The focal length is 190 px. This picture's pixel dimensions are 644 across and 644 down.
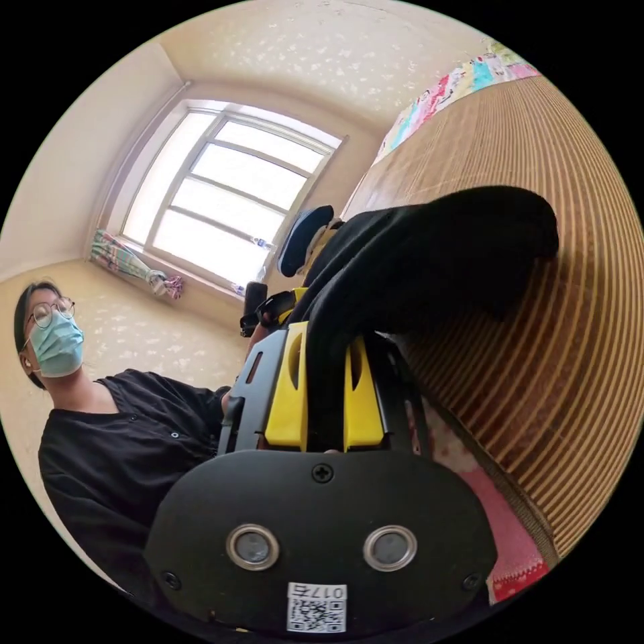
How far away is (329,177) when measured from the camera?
54.16 inches

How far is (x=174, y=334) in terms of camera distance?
3.988ft

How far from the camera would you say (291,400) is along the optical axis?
0.071m

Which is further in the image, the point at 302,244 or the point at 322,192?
the point at 322,192

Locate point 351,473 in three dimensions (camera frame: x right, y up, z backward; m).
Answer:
(0.009, -0.041, -0.043)

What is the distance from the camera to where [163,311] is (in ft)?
4.393

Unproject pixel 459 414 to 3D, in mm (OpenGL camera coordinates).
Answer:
(115, -72, -121)

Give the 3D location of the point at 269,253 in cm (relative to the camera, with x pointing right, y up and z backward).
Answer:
(-48.3, 69.0, -162.6)

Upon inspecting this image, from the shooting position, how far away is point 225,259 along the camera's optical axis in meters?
1.687

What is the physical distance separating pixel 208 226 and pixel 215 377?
149.2cm

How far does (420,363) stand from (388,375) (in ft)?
0.429

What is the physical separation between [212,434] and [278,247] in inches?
62.86

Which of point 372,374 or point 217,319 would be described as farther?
point 217,319

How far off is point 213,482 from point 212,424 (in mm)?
466

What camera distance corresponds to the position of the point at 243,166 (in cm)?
139.3

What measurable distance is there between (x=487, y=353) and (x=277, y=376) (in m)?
0.164

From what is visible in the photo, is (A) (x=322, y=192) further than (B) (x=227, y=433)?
Yes

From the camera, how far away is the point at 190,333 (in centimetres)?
134.8

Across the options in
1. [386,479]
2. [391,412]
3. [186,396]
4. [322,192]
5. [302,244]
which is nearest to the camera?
[386,479]

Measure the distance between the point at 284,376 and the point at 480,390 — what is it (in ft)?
0.493

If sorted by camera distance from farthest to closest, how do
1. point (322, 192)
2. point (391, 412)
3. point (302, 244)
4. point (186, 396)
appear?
1. point (322, 192)
2. point (302, 244)
3. point (186, 396)
4. point (391, 412)

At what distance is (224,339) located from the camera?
1563 millimetres

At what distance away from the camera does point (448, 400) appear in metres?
0.138
